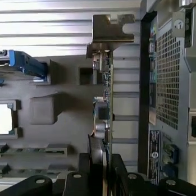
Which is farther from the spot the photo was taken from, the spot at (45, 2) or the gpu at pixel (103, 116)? spot at (45, 2)
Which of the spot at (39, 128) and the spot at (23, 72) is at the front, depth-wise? spot at (23, 72)
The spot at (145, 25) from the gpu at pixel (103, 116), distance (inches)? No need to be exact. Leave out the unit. 10
